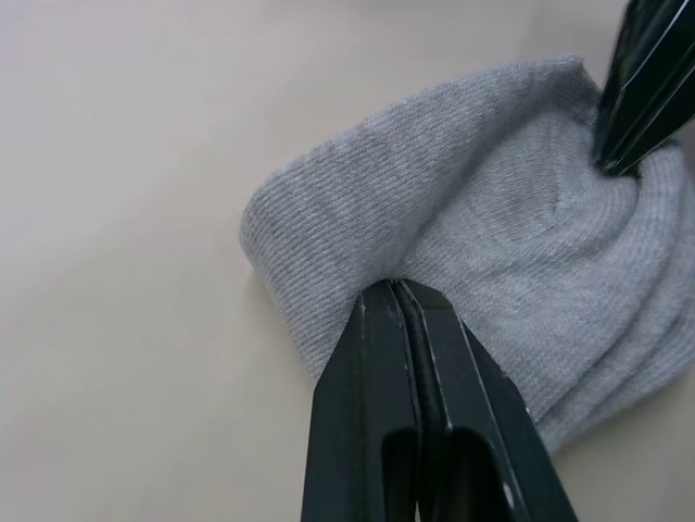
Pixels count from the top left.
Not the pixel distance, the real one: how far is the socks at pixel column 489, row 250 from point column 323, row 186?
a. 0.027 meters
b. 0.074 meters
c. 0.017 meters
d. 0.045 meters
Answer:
d.
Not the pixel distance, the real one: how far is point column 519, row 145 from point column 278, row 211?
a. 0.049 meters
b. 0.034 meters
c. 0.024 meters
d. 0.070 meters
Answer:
d.
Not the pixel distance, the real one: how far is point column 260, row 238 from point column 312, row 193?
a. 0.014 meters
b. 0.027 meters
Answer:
a.
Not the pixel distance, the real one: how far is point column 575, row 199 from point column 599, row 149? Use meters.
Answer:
0.018 meters
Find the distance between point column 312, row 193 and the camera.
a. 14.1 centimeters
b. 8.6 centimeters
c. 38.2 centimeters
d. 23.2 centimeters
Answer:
b.
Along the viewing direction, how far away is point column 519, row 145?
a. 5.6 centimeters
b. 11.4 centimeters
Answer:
b.
